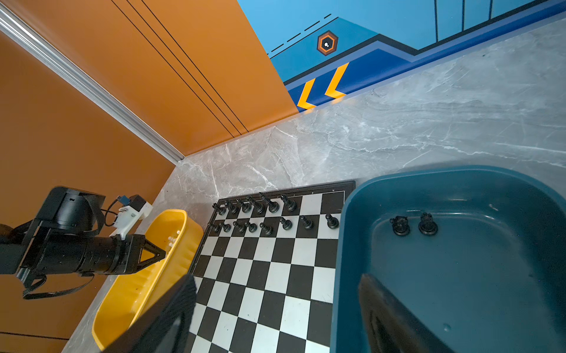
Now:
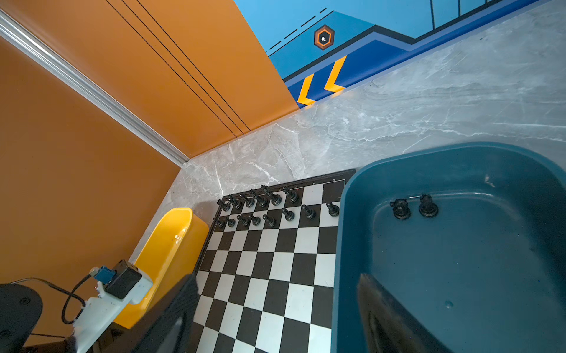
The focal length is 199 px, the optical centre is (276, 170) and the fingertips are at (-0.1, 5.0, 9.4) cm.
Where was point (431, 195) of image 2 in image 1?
[432, 213]
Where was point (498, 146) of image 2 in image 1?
[499, 171]
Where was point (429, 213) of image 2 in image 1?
[429, 231]
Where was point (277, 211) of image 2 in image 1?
[274, 219]
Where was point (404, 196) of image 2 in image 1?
[404, 214]
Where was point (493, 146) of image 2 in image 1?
[495, 170]
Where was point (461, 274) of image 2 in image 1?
[459, 296]
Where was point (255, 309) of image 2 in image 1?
[250, 320]
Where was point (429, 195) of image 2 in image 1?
[430, 214]
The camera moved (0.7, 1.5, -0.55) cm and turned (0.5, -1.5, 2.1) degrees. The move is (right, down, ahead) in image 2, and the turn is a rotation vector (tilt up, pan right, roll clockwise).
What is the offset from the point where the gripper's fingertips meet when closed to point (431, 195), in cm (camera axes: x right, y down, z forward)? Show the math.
In image 1: (432, 213)
Lens distortion: small, but non-square pixels can throw off triangulation
Depth by eye ≈ 23.5 cm
Right of the camera ≈ 18.4 cm
Down from the camera ≈ 2.7 cm
From the fingertips = (right, down, depth) - fingertips = (18.4, 2.7, 23.5) - (-0.1, 5.0, 9.4) = (18.5, -2.3, 14.1) cm
Between the fingers? no
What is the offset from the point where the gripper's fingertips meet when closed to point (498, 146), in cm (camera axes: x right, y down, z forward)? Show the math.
In image 1: (499, 171)
Lens distortion: small, but non-square pixels can throw off triangulation
Depth by eye ≈ 17.3 cm
Right of the camera ≈ 19.4 cm
Down from the camera ≈ -1.9 cm
From the fingertips = (right, down, depth) - fingertips = (19.4, -1.9, 17.3) - (-0.1, 5.0, 9.4) = (19.5, -6.9, 7.9) cm
Between the fingers? no
